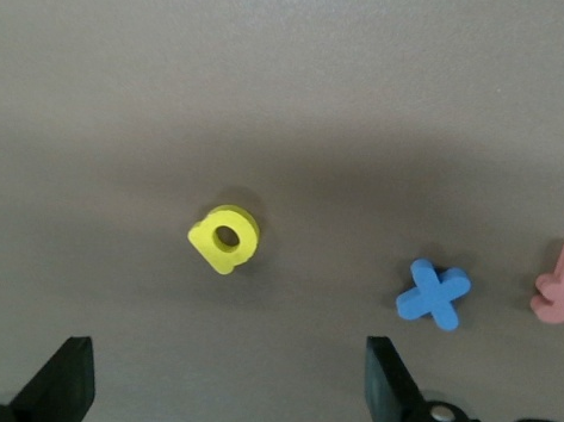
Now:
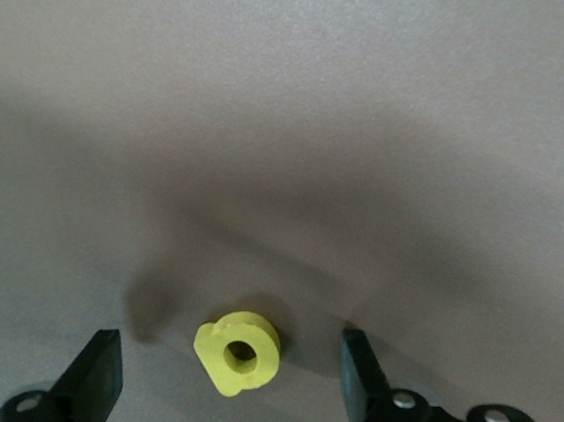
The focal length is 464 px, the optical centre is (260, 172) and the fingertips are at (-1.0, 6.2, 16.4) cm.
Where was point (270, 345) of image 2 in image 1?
[248, 227]
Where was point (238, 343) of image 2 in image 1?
[223, 228]
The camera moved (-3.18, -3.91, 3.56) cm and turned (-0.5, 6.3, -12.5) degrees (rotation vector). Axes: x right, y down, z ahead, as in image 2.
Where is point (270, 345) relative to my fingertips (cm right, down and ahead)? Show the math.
In image 1: (248, 227)
Lens distortion: small
Corrected for the turn = (248, 227) rotated by (0.5, -6.3, 12.5) degrees = (186, 214)
Disparity in y = 214 - 345 = -131 px
Pixels from centre = 214 - 172 = 42 px
Depth = (focal length · move down - pixels from centre · move ahead) / disparity = (464 · (-3.91) - 42 · 3.56) / (-131) = (-1814.24 - 149.52) / (-131) = -1963.76 / (-131) = 15.0 cm
Right of the camera = (x - centre x) · depth / focal length = (270 - 260) · 15.0 / 464 = 0.3 cm
Down from the camera = (y - centre y) · depth / focal length = (345 - 172) · 15.0 / 464 = 5.6 cm
From the fingertips = (right, down, depth) - fingertips = (0.3, 5.6, 15.0) - (-1.0, 6.2, 16.4) = (1.3, -0.6, -1.4) cm
Between the fingers? yes
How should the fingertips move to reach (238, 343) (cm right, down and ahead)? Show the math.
In image 1: (223, 228)
Lens distortion: small
Corrected for the turn = (223, 228) rotated by (0.5, -6.3, 12.5) degrees = (160, 210)
Disparity in y = 210 - 343 = -133 px
Pixels from centre = 210 - 172 = 38 px
Depth = (focal length · move down - pixels from centre · move ahead) / disparity = (464 · (-3.91) - 38 · 3.56) / (-133) = (-1814.24 - 135.28) / (-133) = -1949.52 / (-133) = 14.7 cm
Right of the camera = (x - centre x) · depth / focal length = (238 - 260) · 14.7 / 464 = -0.7 cm
Down from the camera = (y - centre y) · depth / focal length = (343 - 172) · 14.7 / 464 = 5.4 cm
From the fingertips = (right, down, depth) - fingertips = (-0.7, 5.4, 14.7) - (-1.0, 6.2, 16.4) = (0.3, -0.8, -1.7) cm
Between the fingers? yes
